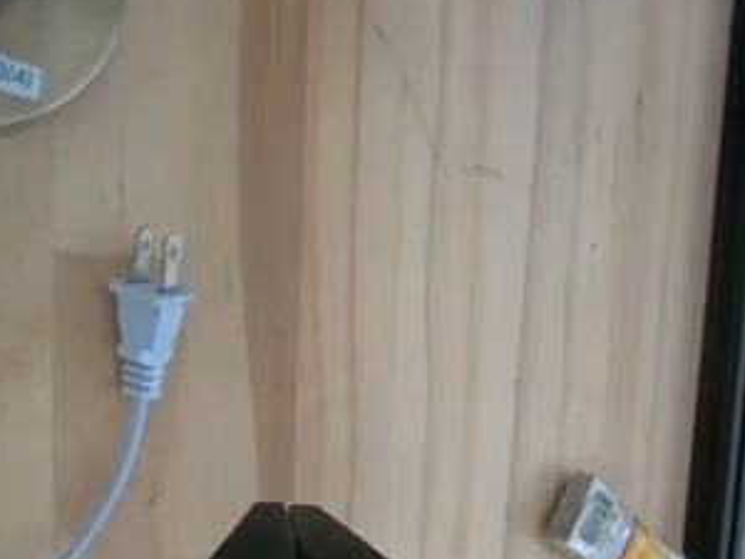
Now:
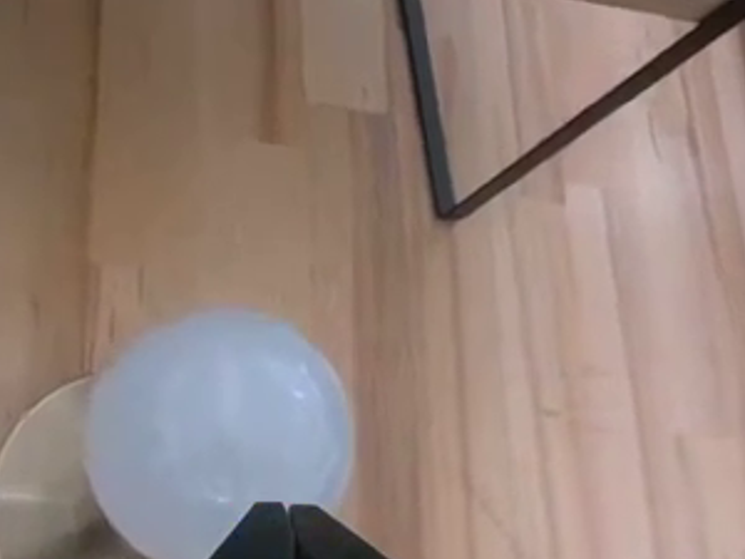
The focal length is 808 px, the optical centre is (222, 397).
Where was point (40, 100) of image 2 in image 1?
out of view
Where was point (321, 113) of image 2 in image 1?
out of view
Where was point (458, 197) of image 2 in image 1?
out of view
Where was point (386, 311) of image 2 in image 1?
out of view
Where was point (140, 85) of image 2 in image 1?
out of view
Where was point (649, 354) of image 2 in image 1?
out of view
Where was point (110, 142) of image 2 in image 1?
out of view
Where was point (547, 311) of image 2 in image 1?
out of view
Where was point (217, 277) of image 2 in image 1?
out of view
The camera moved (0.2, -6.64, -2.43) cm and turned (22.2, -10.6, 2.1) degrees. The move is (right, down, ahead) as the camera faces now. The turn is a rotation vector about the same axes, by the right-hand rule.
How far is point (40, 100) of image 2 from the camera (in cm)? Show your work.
In image 1: out of view, so can't triangulate
Depth by eye ~ 32.2 cm
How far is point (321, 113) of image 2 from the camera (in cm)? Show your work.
In image 1: out of view, so can't triangulate
Depth by eye ~ 36.3 cm
